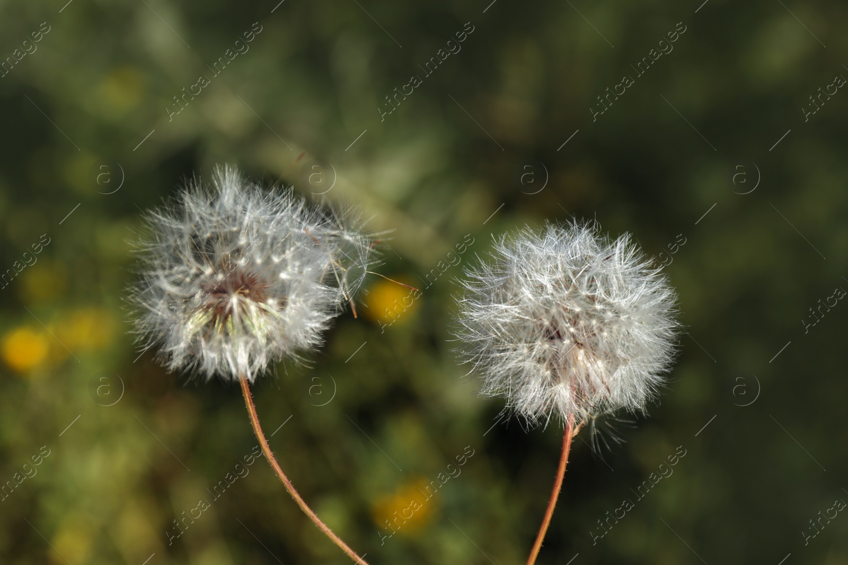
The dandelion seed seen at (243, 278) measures 4.0 cm across.
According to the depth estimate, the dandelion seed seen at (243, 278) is 12.4 cm from the camera.
